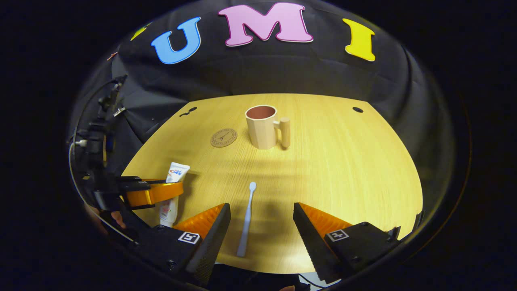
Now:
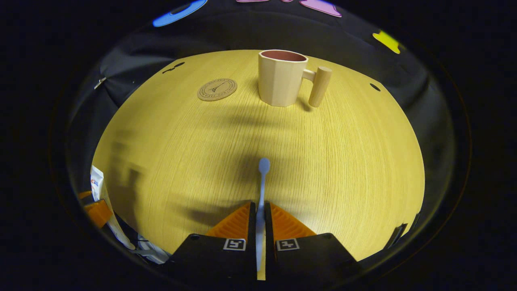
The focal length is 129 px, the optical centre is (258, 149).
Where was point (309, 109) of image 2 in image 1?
[285, 148]
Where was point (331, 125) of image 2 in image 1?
[301, 158]
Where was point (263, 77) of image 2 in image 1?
[250, 131]
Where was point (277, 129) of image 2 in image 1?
[260, 167]
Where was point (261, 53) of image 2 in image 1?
[247, 112]
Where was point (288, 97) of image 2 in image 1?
[268, 142]
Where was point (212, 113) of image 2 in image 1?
[220, 156]
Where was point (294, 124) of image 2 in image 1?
[273, 161]
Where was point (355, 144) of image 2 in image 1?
[322, 169]
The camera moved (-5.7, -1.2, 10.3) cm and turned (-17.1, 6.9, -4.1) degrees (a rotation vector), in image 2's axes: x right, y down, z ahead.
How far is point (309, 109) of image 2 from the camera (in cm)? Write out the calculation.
In image 1: (285, 148)
Lens distortion: too large to triangulate
Depth by eye ≈ 20.9 cm
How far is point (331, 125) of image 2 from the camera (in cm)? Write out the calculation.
In image 1: (301, 158)
Lens distortion: too large to triangulate
Depth by eye ≈ 19.1 cm
